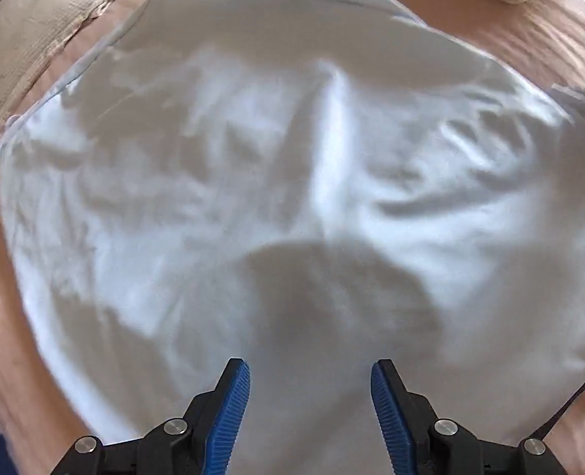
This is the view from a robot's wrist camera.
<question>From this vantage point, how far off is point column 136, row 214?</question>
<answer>About 9.5 inches.</answer>
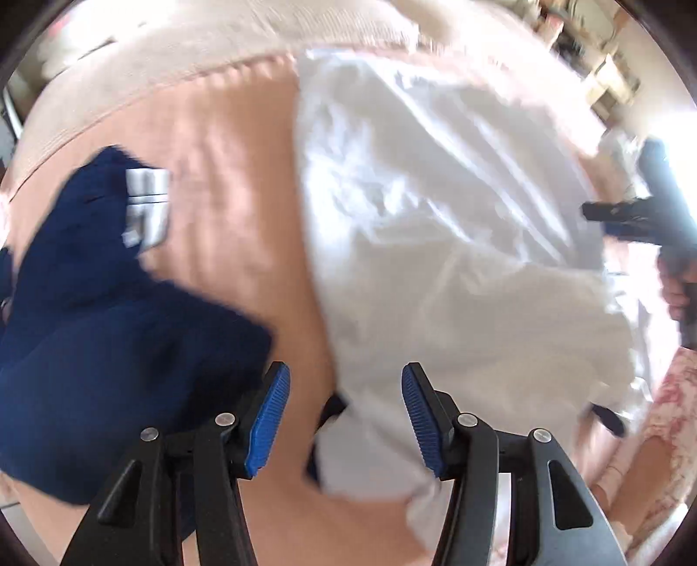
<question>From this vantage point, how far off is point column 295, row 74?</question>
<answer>About 8.0 inches.</answer>
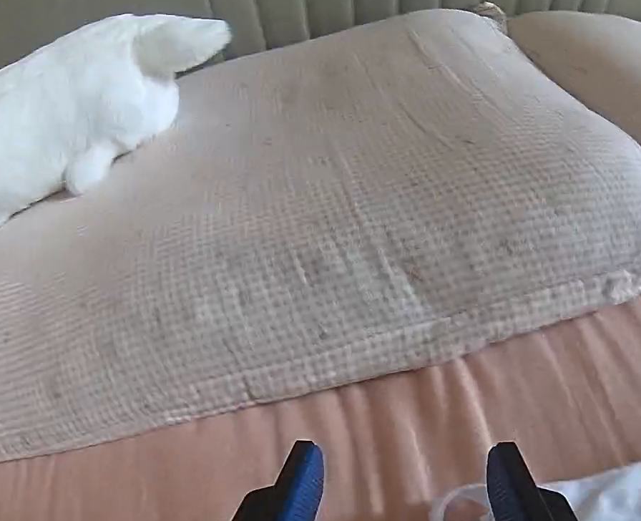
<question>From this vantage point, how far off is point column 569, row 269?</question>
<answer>About 8.1 inches.</answer>
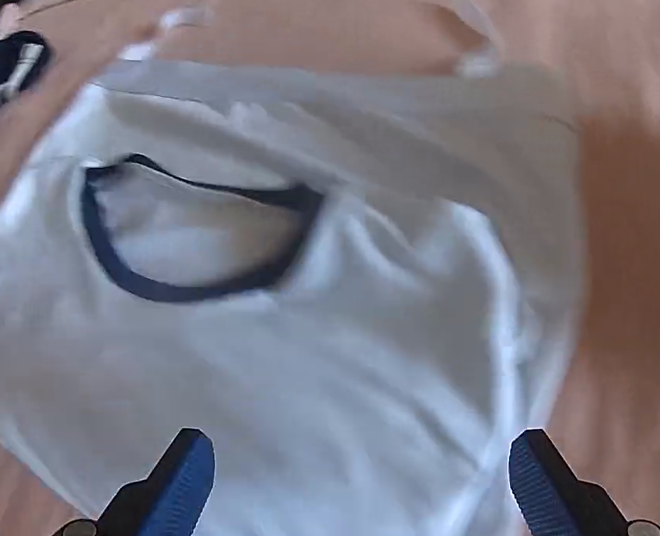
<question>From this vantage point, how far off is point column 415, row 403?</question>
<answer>About 6.4 inches.</answer>
